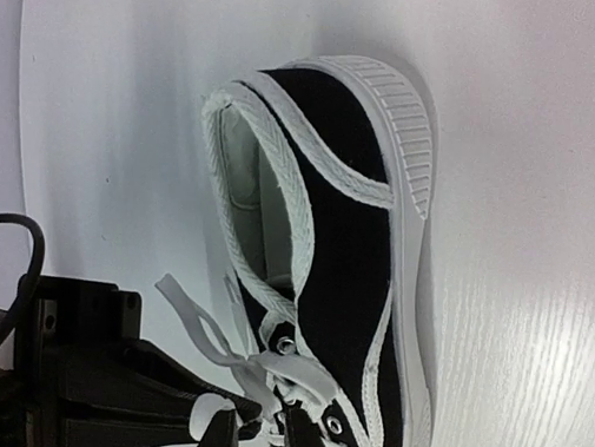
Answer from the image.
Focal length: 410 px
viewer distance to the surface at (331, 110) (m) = 0.126
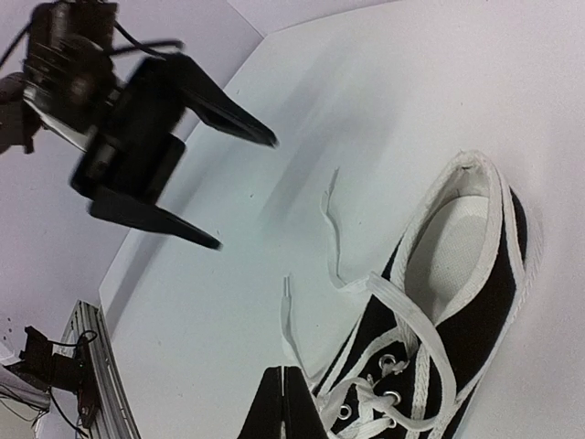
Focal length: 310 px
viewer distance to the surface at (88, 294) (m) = 0.595
